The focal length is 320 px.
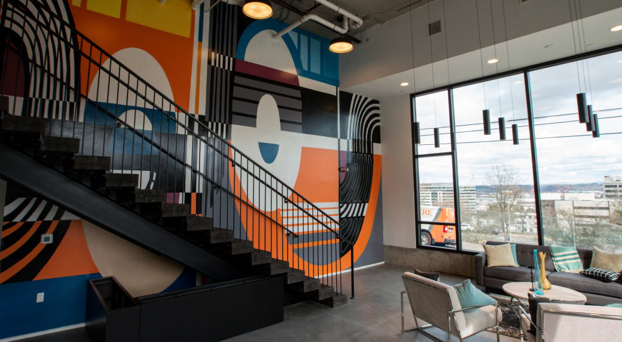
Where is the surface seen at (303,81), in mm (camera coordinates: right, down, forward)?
(-167, -2090, 7375)

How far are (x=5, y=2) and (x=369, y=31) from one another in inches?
262

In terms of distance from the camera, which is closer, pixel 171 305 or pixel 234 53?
pixel 171 305

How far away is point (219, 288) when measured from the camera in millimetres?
4051

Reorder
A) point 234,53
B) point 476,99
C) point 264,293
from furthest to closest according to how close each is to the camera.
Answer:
point 476,99 → point 234,53 → point 264,293

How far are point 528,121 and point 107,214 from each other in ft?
25.2

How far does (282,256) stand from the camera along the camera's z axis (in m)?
6.41

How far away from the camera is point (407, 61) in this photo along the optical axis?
6902 millimetres

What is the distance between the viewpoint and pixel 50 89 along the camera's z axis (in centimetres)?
441

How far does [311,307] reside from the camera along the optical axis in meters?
5.28

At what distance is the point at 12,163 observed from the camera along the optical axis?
323 centimetres

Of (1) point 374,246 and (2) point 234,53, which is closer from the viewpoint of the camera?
(2) point 234,53

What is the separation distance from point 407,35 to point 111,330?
7.29 m

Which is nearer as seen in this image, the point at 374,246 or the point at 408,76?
the point at 408,76

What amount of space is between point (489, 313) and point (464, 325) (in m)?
0.44

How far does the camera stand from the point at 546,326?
9.14 feet

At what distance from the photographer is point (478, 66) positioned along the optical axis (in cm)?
669

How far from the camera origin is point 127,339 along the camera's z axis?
10.9 feet

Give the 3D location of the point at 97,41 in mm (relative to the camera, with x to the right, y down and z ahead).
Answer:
(-3225, -1963, 4770)

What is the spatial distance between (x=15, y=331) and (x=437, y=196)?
26.5 feet

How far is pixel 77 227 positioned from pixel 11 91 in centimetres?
198

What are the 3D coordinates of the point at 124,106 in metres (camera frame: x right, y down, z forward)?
(-2.93, -1.01, 4.93)

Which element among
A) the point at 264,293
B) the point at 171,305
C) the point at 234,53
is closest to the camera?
the point at 171,305
